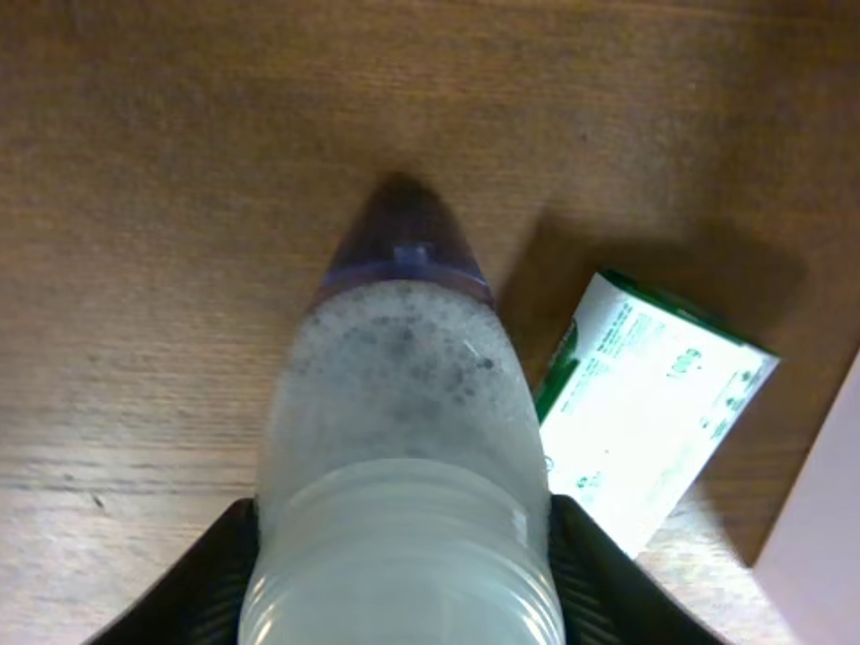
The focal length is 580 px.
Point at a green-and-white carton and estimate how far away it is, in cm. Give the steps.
Location: (653, 378)
Edge pixels: (558, 351), (708, 459)
Span in pixels = sqrt((708 - 558)**2 + (459 - 351)**2) = 185 px
Actual span ~ 5.6 cm
Depth = focal length * actual span / span in pixels = 580 * 5.6 / 185 = 17.6 cm
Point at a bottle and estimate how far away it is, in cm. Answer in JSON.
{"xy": [402, 481], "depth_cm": 7.6}
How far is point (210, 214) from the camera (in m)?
0.177
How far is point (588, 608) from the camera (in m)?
0.068
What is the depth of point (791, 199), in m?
0.174
